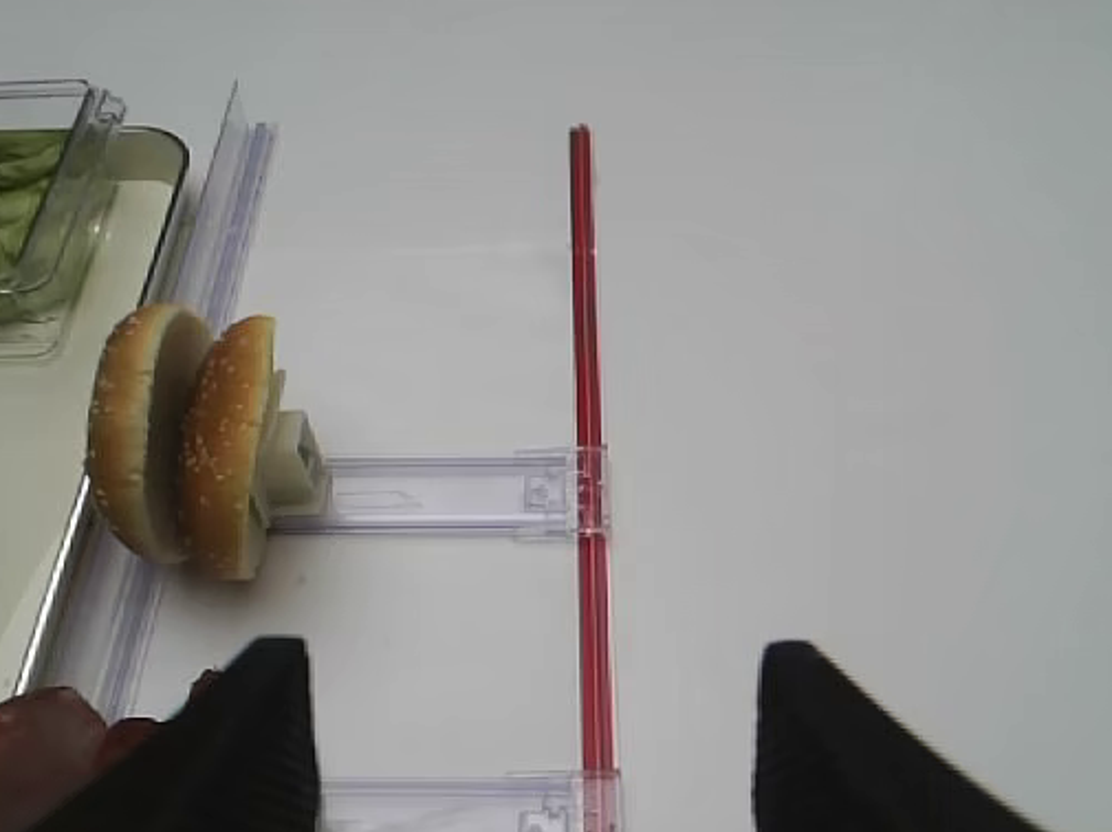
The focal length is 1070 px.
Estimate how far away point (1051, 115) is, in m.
0.553
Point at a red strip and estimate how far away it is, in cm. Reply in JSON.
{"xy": [597, 679], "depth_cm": 36.8}
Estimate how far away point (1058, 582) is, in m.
0.388
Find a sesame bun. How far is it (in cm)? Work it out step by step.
Pixel: (157, 348)
Edge pixels: (130, 550), (158, 305)
Span in the image = sqrt((158 - 130)^2 + (550 - 305)^2) = 247 px
Real span: about 8.0 cm
Depth = focal length * real span / span in the image = 1070 * 8.0 / 247 = 34.7 cm
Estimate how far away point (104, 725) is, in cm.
34.0
